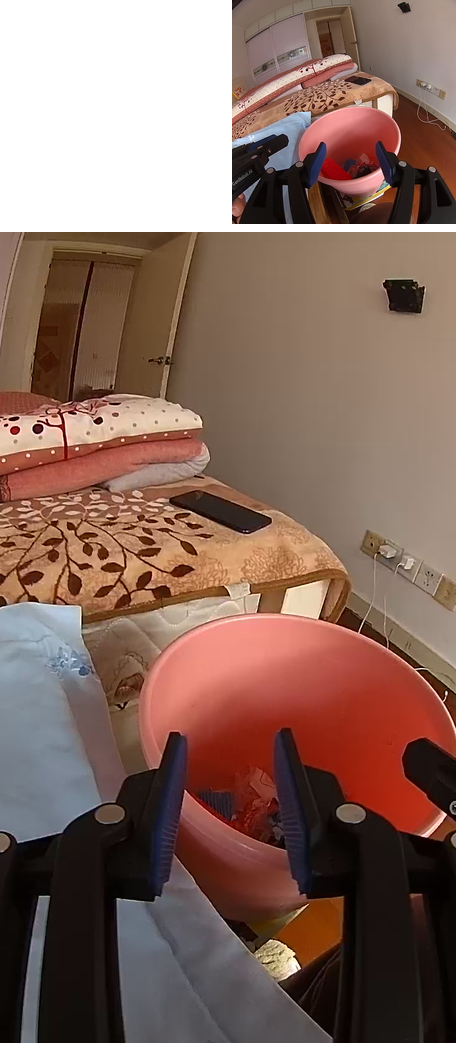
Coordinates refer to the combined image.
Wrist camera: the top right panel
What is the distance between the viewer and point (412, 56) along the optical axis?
94.8 cm

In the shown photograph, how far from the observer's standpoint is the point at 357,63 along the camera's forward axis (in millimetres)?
2472

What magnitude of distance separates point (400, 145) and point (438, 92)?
702 millimetres

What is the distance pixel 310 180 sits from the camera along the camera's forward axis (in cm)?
6.8

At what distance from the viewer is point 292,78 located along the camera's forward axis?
0.574 m

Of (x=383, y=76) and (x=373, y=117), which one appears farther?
(x=383, y=76)

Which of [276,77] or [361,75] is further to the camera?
[276,77]

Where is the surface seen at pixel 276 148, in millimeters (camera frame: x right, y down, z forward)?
(-87, 45, 109)

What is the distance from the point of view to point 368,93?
472 mm

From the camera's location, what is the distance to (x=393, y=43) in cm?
115.8

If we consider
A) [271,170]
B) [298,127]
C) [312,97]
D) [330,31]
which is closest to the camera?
[271,170]

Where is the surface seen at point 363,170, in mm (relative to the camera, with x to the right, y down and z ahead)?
(56, 175, 279)

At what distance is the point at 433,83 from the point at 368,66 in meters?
1.597

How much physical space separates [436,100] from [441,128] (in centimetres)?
30.7

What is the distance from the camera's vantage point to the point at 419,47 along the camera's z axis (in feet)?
2.601

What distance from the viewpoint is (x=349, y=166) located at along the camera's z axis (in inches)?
13.63

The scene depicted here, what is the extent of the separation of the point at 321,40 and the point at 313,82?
10.227ft
